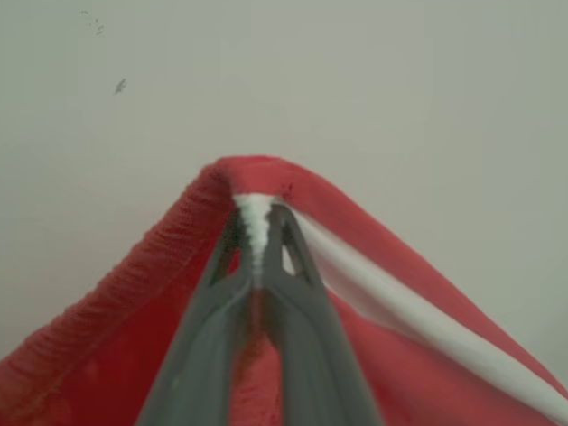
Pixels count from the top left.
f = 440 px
[request] what is distance of the spot at column 535, row 23 to the camera
Reply in plain English.
[reply] Roughly 0.366 metres.
[request] Camera-wise, the spot at column 410, row 121 or the spot at column 229, row 113, which is closer? Reply in plain English.
[reply] Pretty sure it's the spot at column 229, row 113.
[request] Work out how far the spot at column 413, row 134 is from the camera's viewpoint. Reply in plain English.
[reply] 0.362 metres from the camera.
[request] For the spot at column 365, row 68 and the spot at column 438, row 164, whose distance to the camera is larger? Reply in plain English.
[reply] It would be the spot at column 438, row 164.
[request] Compute the depth of the spot at column 69, row 101 in camera coordinates. Reply in plain English.
[reply] About 0.254 metres.
[request] What is the true 3D distance from the spot at column 438, row 164 to the spot at column 410, row 121? Reply in plain English.
[reply] Best guess: 0.052 metres.
